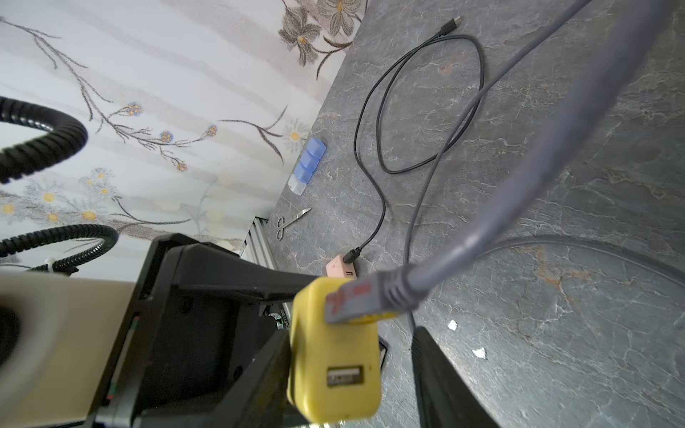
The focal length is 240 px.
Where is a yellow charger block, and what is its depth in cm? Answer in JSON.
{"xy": [334, 382], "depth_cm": 8.4}
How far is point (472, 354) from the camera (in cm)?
21.7
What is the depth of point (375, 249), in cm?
32.9
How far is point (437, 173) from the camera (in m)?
0.28
